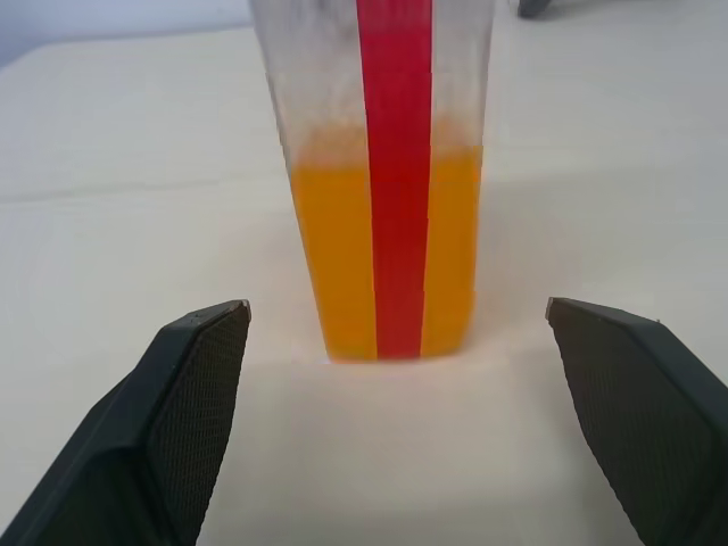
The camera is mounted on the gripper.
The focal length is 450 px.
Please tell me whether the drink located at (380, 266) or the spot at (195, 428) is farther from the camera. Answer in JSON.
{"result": "drink located at (380, 266)"}
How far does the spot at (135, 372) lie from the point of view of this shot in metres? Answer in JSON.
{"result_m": 0.066}
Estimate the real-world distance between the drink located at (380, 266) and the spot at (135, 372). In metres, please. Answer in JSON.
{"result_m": 0.060}
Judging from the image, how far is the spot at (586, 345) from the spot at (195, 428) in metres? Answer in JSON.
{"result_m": 0.072}
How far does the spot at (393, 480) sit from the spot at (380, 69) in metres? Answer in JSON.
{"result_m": 0.087}
